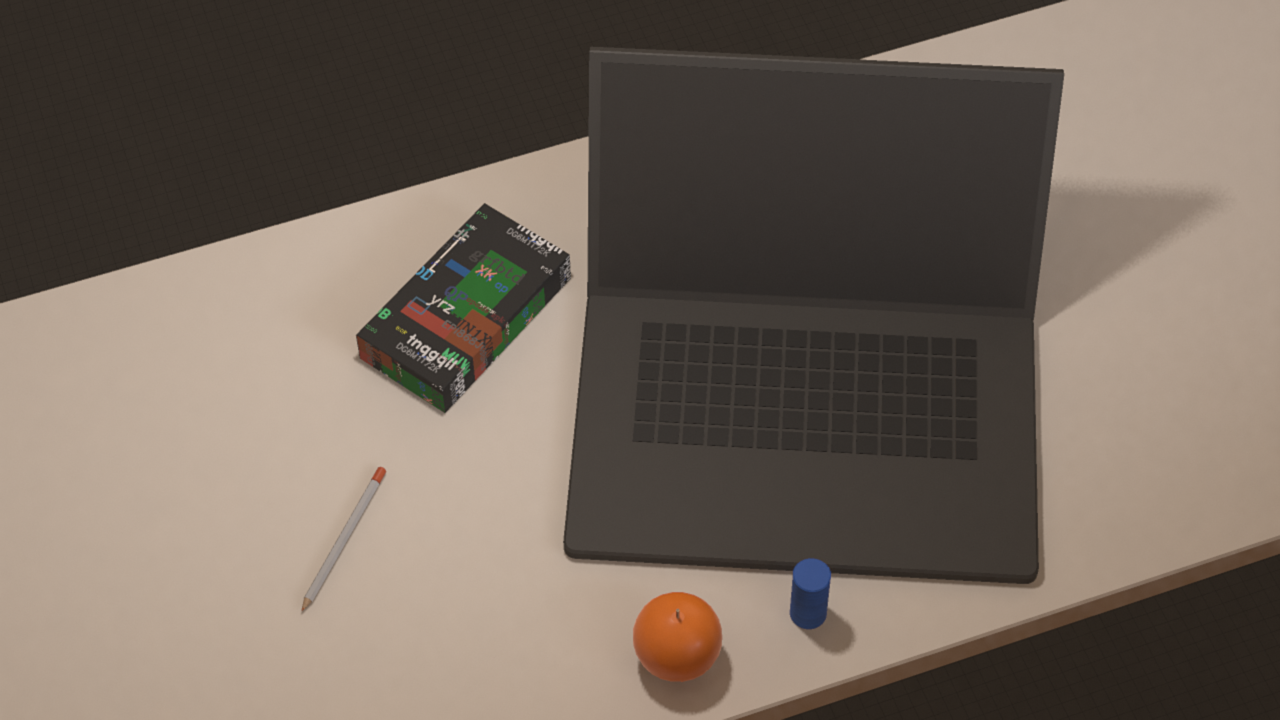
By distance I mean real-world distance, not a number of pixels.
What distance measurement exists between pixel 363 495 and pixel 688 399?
0.261 metres

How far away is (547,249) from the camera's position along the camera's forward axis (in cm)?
205.1

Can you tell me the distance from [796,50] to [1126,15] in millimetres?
931

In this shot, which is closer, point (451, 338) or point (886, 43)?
point (451, 338)

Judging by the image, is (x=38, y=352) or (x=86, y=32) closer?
(x=38, y=352)

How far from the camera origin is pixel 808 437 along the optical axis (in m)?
1.976

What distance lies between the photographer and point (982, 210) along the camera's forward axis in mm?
1985

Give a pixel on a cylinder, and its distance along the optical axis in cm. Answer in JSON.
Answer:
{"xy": [810, 593], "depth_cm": 185.1}

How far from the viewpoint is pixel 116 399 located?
79.34 inches

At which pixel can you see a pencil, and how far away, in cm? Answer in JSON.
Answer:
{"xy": [343, 537], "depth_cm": 193.6}

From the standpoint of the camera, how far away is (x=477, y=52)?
313.0cm

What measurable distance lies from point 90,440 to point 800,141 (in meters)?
0.594

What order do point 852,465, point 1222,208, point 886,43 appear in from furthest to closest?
point 886,43, point 1222,208, point 852,465

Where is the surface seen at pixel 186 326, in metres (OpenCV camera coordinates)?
(-0.362, -0.027, 2.054)

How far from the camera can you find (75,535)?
1.947m

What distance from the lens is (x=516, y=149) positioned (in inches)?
119.91

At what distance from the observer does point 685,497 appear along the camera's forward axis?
6.390 feet

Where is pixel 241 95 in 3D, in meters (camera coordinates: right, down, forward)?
(-0.479, -0.318, 3.095)

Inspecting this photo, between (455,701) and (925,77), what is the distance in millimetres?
578
